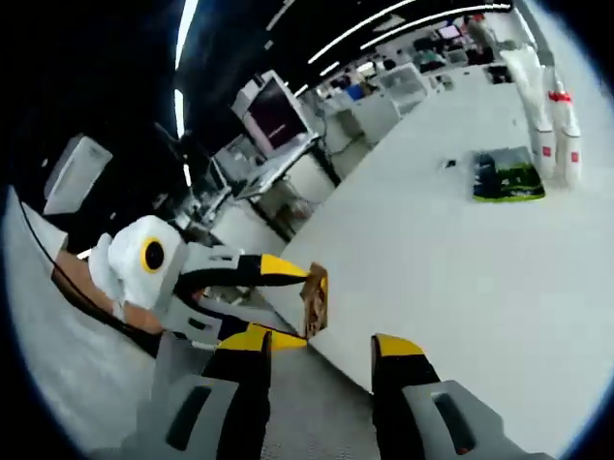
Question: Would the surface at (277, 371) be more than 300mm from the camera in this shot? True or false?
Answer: false

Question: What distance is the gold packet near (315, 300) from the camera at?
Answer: 149mm or so.

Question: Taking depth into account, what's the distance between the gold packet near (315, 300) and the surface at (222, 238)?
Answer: Straight line: 1568mm.

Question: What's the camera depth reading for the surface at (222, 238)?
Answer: It's about 1558mm away.

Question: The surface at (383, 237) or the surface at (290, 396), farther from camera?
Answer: The surface at (383, 237) is further.

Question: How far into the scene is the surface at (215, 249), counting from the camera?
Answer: Roughly 187mm from the viewpoint.

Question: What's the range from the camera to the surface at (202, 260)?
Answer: I'd estimate 177mm.

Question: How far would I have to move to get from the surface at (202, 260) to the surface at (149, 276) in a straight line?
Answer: I'd say 60mm.

